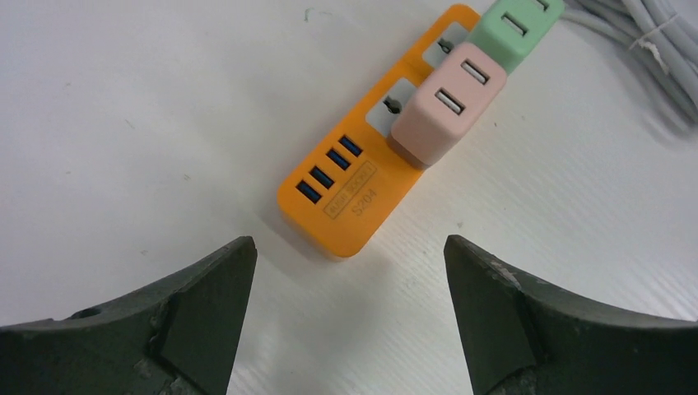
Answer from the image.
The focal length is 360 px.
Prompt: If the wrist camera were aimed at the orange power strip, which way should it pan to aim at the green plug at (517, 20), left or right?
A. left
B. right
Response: B. right

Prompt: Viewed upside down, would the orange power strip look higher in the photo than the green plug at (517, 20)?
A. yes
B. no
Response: A. yes

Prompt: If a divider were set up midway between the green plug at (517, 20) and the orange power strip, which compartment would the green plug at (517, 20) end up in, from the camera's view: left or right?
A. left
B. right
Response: B. right

